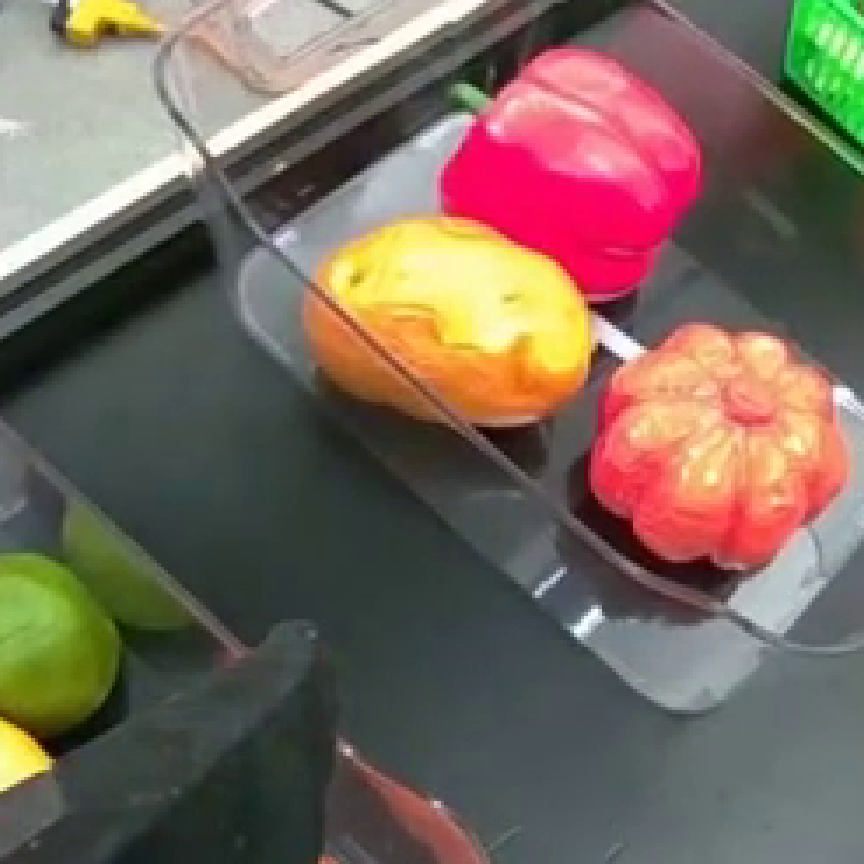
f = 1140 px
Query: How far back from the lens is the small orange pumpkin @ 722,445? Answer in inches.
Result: 13.4 inches.
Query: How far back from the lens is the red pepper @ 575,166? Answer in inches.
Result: 14.4 inches.
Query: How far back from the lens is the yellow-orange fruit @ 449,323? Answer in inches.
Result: 13.6 inches.
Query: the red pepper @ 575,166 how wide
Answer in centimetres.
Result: 7.3 centimetres.
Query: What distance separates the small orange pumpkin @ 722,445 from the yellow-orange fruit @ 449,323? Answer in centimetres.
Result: 9.0 centimetres.
